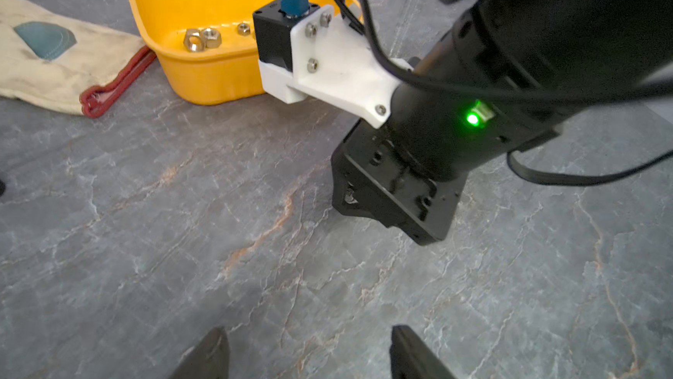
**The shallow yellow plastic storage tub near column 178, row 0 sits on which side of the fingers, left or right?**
Left.

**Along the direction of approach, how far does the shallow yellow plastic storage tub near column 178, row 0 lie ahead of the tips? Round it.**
32 centimeters.

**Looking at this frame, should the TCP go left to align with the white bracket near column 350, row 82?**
No.

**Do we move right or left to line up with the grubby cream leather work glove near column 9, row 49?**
Left.

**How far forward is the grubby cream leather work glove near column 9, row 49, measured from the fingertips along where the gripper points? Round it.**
24 centimeters.

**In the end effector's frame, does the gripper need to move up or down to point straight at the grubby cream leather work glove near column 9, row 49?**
Up.

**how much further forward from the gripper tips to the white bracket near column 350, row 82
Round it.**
10 centimeters.

